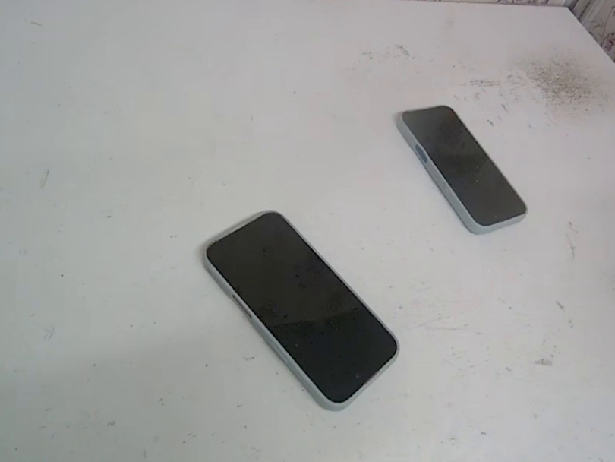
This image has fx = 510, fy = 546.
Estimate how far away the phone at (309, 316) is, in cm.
36.8
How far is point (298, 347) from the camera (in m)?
0.353
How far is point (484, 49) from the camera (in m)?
0.655
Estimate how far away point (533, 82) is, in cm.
65.0
